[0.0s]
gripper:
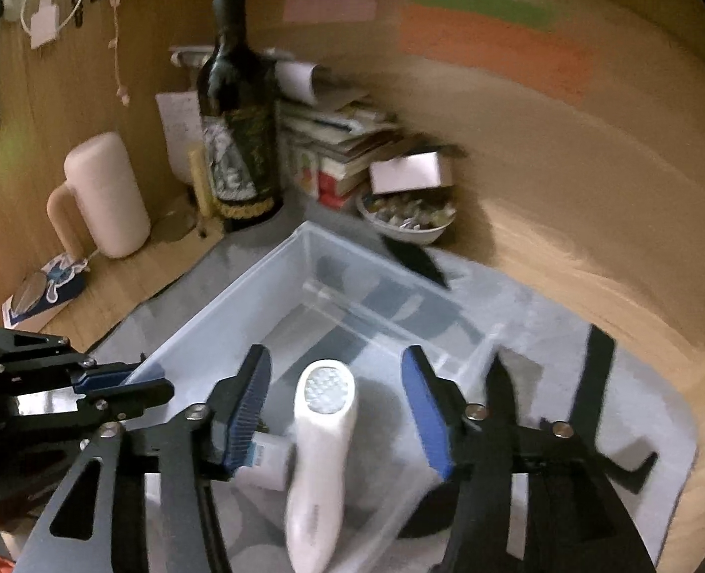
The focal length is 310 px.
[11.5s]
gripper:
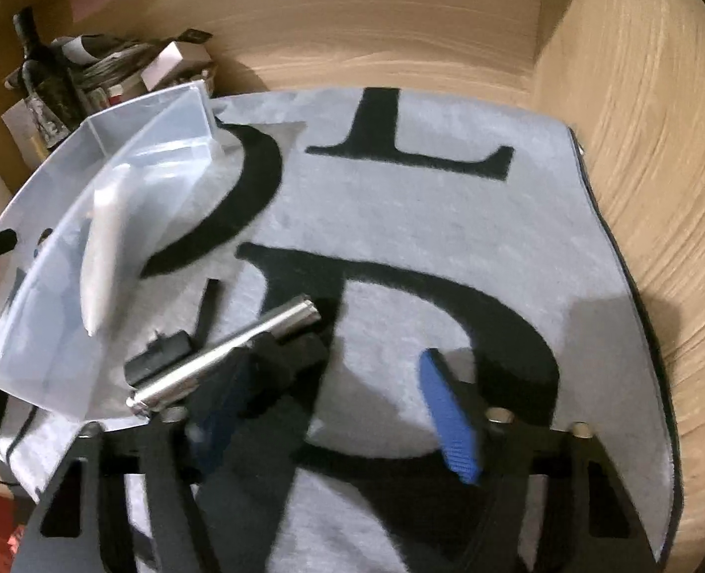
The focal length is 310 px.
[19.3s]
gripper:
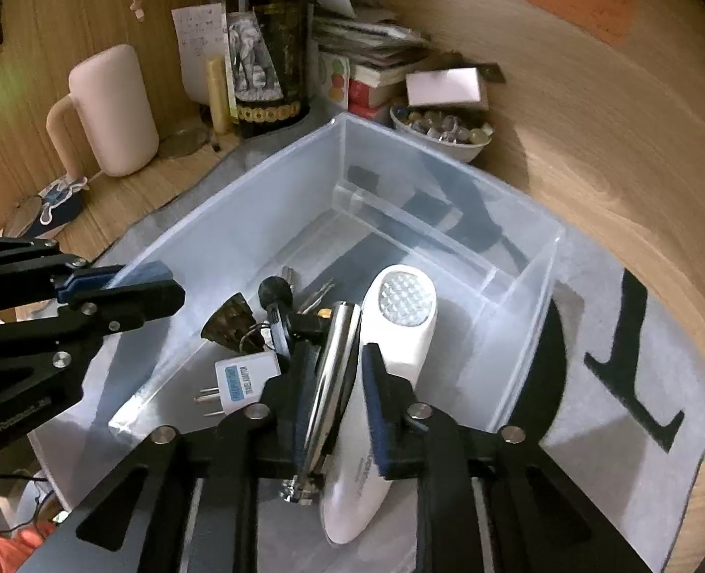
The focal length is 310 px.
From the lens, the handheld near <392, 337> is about 14 centimetres away.
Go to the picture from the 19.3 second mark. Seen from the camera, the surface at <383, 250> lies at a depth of 22 centimetres.
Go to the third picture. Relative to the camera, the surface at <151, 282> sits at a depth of 11 centimetres.
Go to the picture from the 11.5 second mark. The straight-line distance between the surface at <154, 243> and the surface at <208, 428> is 17 centimetres.
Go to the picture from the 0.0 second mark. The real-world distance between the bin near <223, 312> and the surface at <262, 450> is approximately 9 centimetres.
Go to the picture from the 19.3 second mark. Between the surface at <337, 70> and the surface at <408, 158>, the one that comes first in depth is the surface at <408, 158>.
